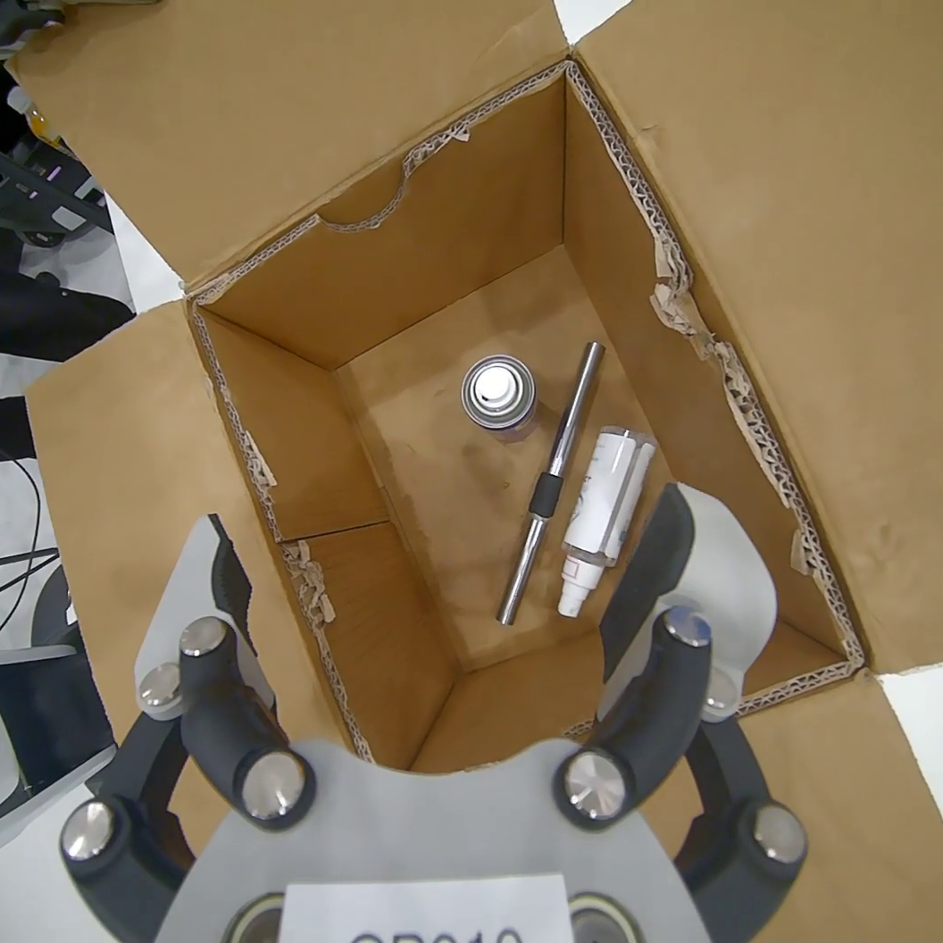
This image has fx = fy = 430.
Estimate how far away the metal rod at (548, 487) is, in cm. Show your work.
True span ≈ 22.7 cm
Edges: (503, 623), (597, 342)
Span in the image = √((597 − 503)² + (623 − 342)²) = 296 px
Depth = focal length × true span ÷ span in the image = 430 × 22.7 ÷ 296 = 33.0 cm
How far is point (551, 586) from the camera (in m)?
0.341
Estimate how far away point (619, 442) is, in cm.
29.3
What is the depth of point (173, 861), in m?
0.065
